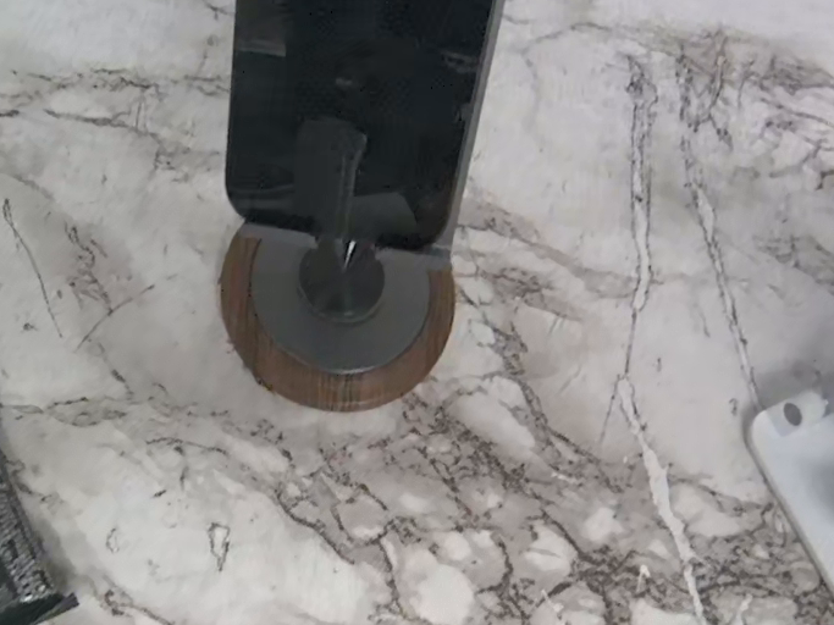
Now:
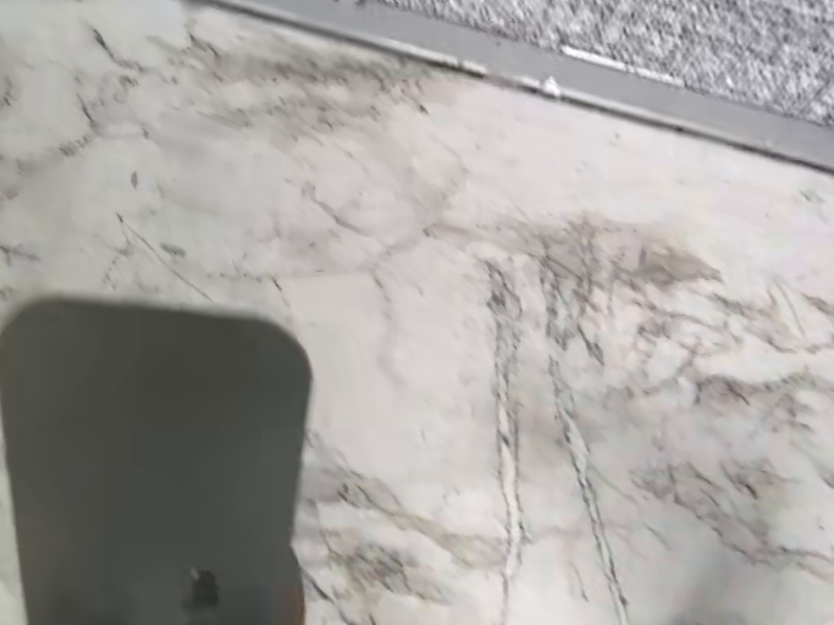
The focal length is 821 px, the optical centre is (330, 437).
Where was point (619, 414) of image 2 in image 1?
[745, 189]
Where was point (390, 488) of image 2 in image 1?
[532, 225]
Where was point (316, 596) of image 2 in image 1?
[464, 300]
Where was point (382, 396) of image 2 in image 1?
[529, 151]
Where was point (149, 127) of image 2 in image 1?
out of view
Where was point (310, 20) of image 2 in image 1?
out of view
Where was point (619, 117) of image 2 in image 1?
out of view
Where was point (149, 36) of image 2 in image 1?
out of view
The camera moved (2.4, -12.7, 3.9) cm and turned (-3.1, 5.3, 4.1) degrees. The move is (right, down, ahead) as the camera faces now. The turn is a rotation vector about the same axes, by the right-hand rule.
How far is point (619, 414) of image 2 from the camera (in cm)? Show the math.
In image 1: (745, 189)
Lens distortion: small, but non-square pixels can throw off triangulation
Estimated depth ≈ 33.7 cm
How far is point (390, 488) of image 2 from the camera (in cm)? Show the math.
In image 1: (532, 225)
Lens distortion: small, but non-square pixels can throw off triangulation
Estimated depth ≈ 31.3 cm
